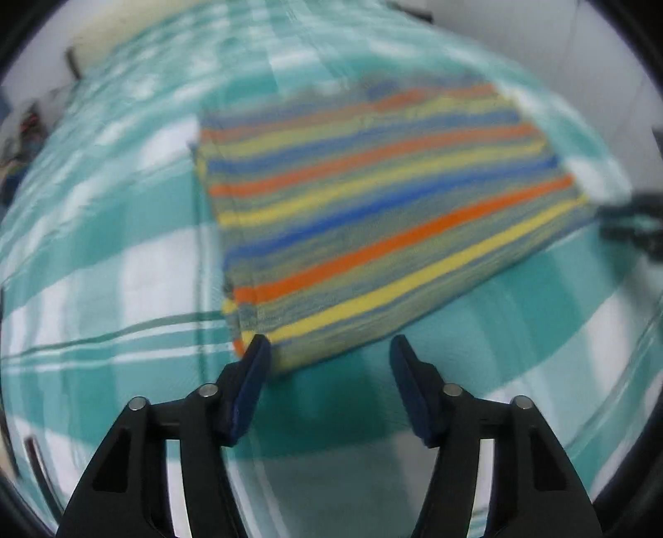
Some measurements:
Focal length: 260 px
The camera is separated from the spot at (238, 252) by 6.2 in.
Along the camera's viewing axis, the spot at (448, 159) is 7.1 in out.
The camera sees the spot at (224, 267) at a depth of 6.3 in.
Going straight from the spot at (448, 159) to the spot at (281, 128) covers 6.0 in.
